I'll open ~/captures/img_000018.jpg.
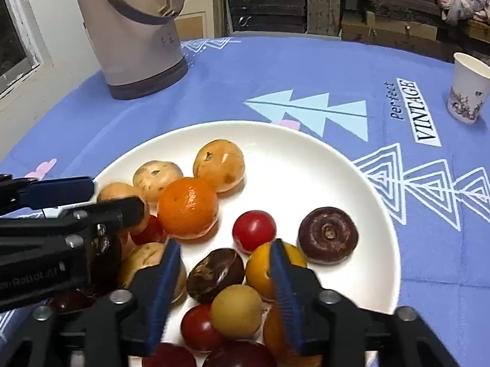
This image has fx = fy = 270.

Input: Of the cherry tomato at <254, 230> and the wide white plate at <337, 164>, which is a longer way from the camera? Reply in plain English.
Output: The more distant is the wide white plate.
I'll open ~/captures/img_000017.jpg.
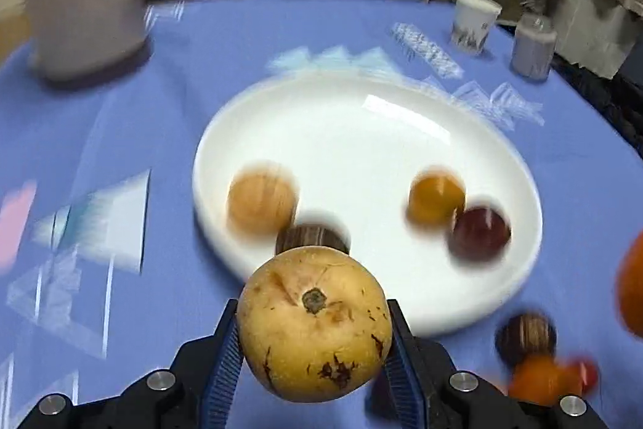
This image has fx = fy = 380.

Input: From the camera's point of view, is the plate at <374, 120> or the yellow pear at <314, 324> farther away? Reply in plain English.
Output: The plate sits farther back.
